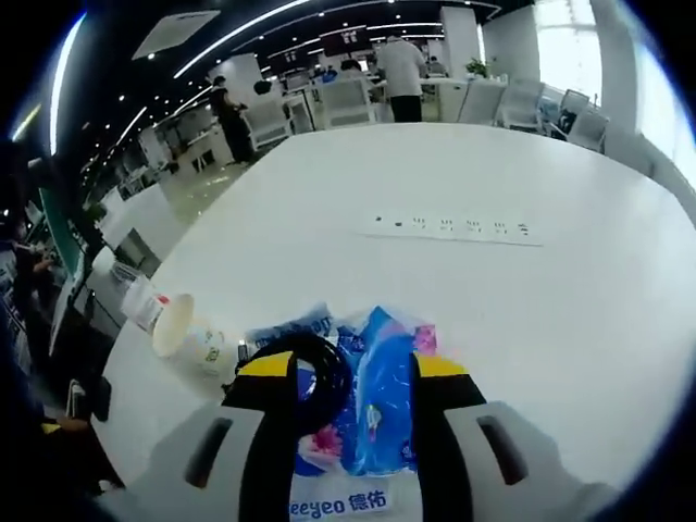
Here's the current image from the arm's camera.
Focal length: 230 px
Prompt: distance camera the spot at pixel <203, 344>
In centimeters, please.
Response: 18.4 centimeters.

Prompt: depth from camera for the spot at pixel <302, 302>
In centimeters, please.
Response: 27.1 centimeters.

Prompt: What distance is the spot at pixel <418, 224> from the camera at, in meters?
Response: 0.326 meters.

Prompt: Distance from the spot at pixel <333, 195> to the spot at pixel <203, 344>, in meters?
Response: 0.338 meters.

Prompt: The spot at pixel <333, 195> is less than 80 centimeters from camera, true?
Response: Yes.

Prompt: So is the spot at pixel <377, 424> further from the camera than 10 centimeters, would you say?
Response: Yes.

